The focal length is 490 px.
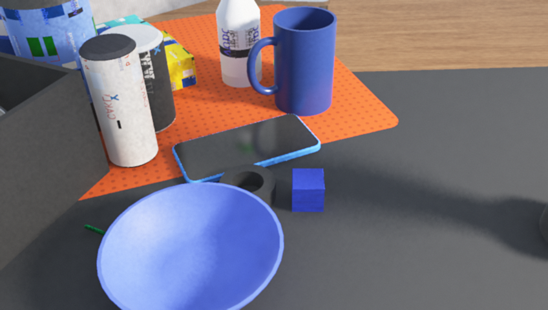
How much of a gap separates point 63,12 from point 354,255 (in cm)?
36.9

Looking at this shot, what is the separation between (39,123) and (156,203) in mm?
121

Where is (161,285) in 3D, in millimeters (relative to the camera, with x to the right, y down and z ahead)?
(-92, 106, 399)

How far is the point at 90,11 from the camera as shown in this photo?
0.528m

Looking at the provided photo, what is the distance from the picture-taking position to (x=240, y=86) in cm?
65.3

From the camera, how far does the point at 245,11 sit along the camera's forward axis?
0.597 m

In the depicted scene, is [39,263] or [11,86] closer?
[39,263]

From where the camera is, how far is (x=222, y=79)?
26.36 inches

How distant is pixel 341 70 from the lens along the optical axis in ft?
2.250

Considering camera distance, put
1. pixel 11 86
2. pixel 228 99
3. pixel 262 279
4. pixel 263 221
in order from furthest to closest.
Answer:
pixel 228 99
pixel 11 86
pixel 263 221
pixel 262 279

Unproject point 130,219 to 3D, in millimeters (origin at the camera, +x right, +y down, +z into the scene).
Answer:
(-124, 55, 419)

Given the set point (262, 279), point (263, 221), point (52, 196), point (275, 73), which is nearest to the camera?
point (262, 279)

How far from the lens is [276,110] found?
0.608 m

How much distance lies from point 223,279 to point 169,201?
0.090 metres

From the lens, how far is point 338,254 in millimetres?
425

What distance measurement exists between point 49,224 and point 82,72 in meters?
0.172

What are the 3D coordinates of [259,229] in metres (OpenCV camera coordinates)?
(-0.013, 0.064, 0.421)

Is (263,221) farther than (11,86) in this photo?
No

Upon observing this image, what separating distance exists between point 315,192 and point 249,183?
7.8 centimetres

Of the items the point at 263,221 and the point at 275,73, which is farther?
the point at 275,73

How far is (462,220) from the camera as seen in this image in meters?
0.454

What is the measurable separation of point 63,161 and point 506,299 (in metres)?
0.402

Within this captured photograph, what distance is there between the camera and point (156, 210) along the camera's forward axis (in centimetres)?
43.5
